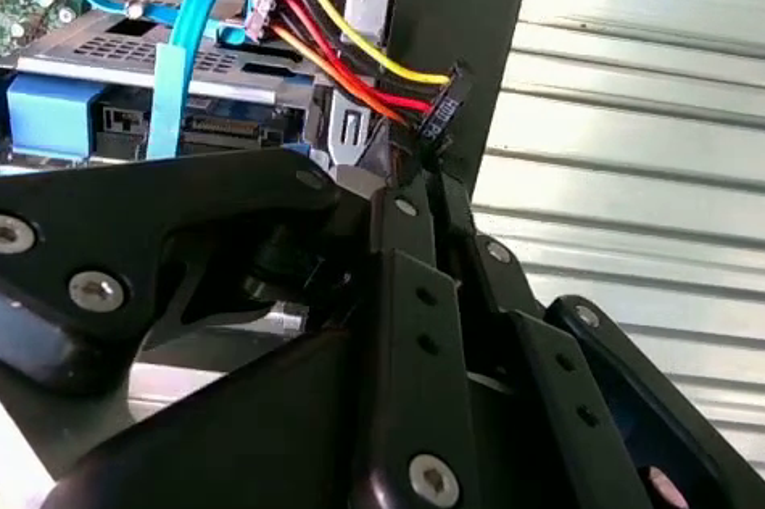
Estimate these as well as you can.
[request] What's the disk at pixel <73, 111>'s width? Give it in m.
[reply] Just about 0.028 meters.
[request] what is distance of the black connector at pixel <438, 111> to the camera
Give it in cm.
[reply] It's roughly 16.1 centimeters from the lens.
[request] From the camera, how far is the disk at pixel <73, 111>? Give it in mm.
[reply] 214 millimeters, roughly.
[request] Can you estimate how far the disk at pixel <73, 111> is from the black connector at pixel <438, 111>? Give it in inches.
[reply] Somewhere around 5.1 inches.
